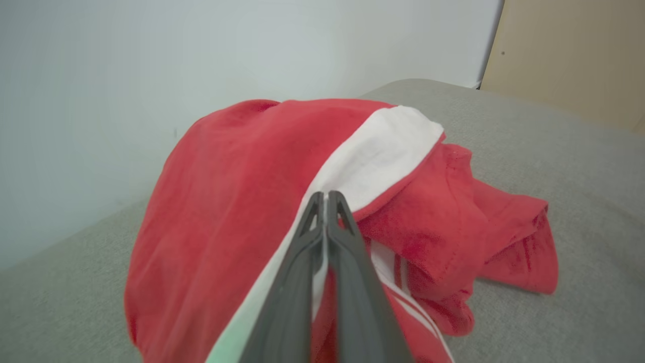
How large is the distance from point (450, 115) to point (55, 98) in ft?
1.736

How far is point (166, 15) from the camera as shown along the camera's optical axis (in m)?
0.326

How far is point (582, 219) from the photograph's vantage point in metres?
0.206

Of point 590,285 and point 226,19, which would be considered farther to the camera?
point 226,19

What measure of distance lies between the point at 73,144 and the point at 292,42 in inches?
15.31

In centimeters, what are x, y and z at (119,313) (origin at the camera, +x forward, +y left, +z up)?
(15.0, 13.0, -7.7)

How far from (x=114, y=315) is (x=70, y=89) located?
0.321 meters

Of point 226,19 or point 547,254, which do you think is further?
point 226,19

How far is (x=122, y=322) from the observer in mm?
146

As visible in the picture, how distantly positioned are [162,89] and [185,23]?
0.335 ft

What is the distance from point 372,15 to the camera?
555mm

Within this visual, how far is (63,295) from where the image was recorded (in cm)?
16.1

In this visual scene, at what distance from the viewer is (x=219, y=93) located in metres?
0.421

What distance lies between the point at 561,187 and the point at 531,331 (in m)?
0.171

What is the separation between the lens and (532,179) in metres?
0.242

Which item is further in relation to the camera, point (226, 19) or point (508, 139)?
point (226, 19)

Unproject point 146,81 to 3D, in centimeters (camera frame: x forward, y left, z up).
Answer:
(34.6, 25.7, 16.2)

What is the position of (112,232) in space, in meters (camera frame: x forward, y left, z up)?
(0.206, 0.183, -0.035)

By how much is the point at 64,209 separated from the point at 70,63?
20.9 centimetres

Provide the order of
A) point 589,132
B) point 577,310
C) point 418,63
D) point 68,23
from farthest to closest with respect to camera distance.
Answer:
1. point 418,63
2. point 589,132
3. point 68,23
4. point 577,310

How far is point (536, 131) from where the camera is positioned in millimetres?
317

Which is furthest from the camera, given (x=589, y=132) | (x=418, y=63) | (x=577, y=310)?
(x=418, y=63)

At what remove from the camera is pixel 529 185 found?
0.235 metres
